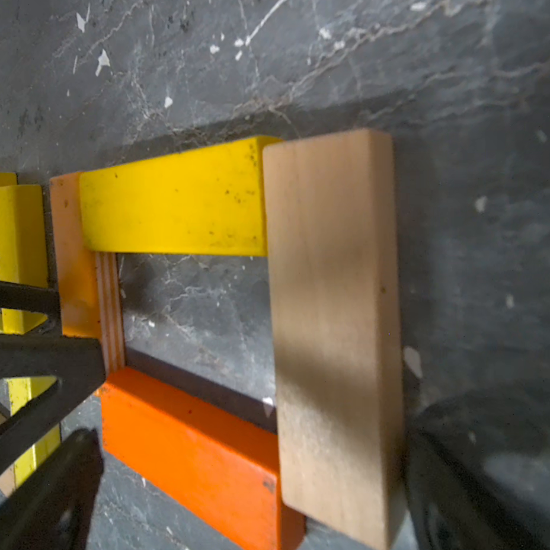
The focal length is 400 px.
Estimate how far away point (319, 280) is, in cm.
9.5
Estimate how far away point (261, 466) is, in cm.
11.4
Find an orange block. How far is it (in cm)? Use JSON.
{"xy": [200, 452], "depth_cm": 12.8}
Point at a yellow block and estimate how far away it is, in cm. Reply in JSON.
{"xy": [184, 202], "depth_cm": 12.2}
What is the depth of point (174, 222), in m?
0.126
